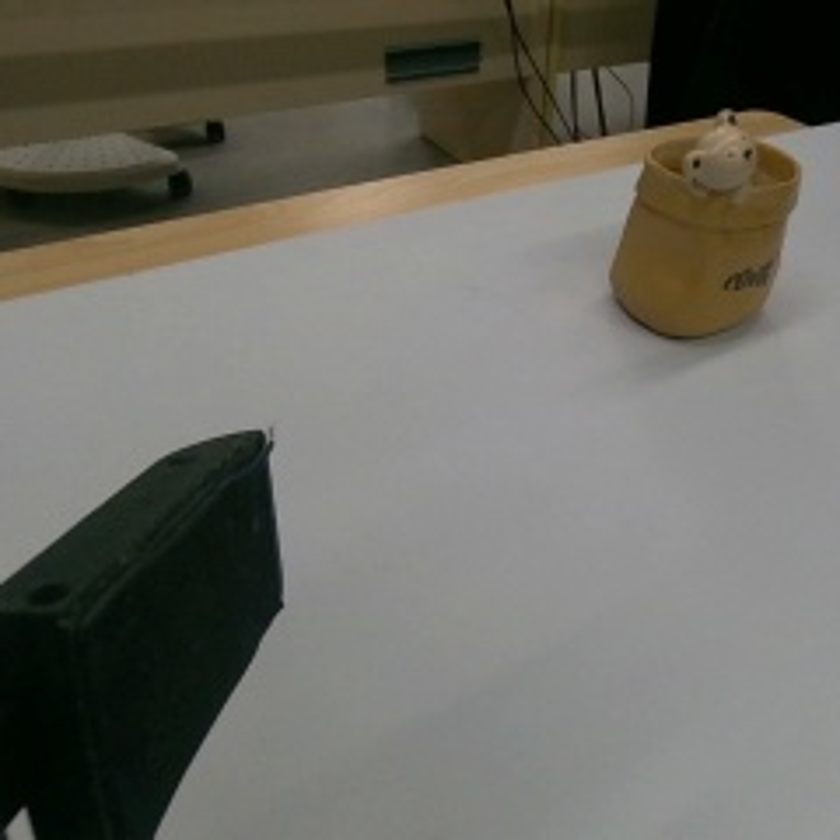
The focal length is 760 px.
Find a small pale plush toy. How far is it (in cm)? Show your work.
Pixel: (719, 166)
Endpoints: (702, 192), (747, 134)
Apparent span = sqrt((747 - 702)**2 + (192 - 134)**2) = 73 px
Real span ~ 2.9 cm
Distance = focal length * real span / apparent span = 760 * 2.9 / 73 = 30.2 cm
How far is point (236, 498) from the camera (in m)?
0.08
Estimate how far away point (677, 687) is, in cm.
23.4
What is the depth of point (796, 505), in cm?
29.8
